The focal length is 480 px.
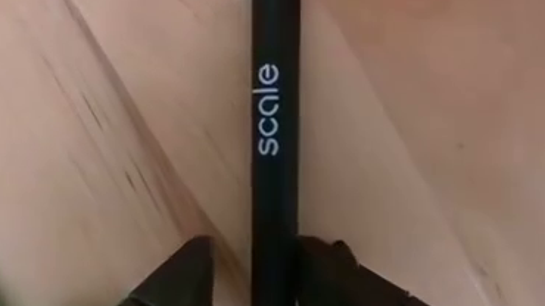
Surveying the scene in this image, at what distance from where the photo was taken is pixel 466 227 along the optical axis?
104 mm

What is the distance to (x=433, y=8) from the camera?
0.099 meters

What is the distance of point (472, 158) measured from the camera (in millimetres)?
103

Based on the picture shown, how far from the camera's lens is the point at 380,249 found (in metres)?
0.103

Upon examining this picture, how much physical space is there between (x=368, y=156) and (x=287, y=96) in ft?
0.078

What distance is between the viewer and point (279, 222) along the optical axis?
9.1 centimetres

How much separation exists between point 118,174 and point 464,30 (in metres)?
0.076

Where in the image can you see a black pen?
(273, 155)

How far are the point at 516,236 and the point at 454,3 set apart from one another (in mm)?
49

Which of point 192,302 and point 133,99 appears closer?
point 192,302

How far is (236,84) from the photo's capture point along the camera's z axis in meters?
0.098

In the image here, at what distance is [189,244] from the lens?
0.314ft

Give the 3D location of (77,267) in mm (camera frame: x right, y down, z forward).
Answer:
(-43, 25, 99)

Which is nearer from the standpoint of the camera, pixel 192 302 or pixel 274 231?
pixel 192 302

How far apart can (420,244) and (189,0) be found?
7.0cm

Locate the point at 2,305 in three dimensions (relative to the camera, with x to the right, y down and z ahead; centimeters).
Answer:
(-6.0, 3.4, 9.9)

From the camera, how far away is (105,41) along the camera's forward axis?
0.095 meters
